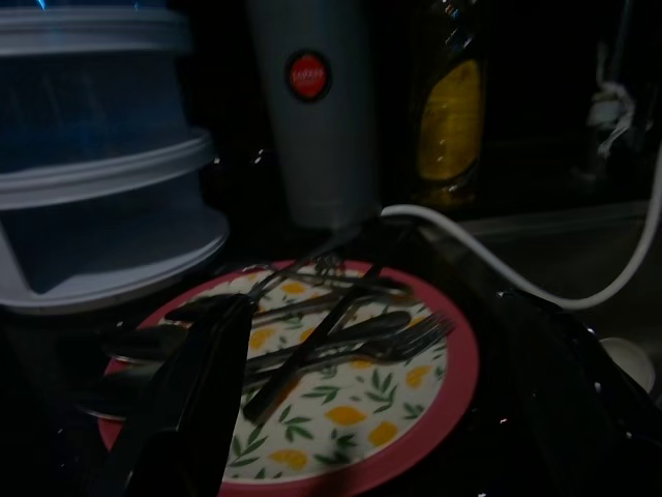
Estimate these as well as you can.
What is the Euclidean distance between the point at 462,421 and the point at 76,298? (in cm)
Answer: 31.2 centimetres
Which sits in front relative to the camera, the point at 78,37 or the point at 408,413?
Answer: the point at 408,413
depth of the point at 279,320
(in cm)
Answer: 30.1 centimetres
